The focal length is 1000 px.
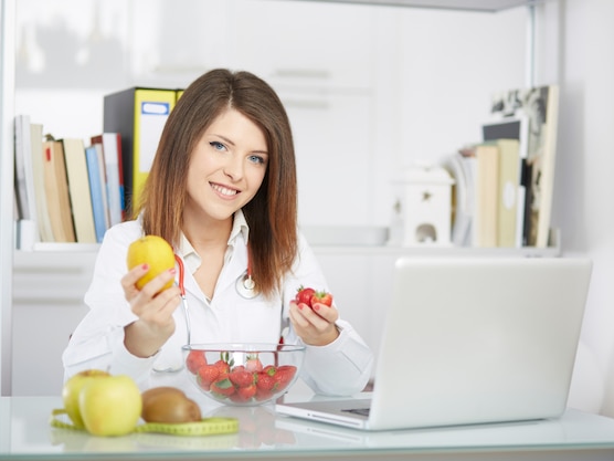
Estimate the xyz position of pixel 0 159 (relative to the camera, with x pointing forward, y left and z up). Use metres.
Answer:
(2.25, 0.69, 0.16)

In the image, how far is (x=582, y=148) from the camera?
2.54 m

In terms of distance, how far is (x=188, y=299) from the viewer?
2.04 metres

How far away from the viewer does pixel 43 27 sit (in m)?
3.88

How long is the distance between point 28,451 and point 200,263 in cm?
99

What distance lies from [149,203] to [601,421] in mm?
1022

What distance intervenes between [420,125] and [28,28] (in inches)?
63.6

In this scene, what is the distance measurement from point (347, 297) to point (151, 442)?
2.86 m

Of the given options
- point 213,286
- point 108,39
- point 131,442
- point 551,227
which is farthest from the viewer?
point 108,39

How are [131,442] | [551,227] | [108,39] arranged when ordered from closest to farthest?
[131,442] < [551,227] < [108,39]

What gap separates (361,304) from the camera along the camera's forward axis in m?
4.07

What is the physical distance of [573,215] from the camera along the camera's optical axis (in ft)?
8.51

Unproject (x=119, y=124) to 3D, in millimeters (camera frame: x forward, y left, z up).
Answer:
(2463, 460, 261)

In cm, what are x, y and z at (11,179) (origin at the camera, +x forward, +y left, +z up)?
(225, 66, 11)

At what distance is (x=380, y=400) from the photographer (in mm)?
1332

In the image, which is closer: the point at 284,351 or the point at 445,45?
the point at 284,351

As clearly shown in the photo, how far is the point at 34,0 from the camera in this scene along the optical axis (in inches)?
152

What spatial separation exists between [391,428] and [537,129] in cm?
148

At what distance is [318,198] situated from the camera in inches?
161

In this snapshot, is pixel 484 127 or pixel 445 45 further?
pixel 445 45

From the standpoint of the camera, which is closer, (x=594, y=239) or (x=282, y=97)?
(x=594, y=239)

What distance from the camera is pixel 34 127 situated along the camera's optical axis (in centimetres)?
229

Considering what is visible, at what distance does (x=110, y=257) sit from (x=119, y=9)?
7.13ft
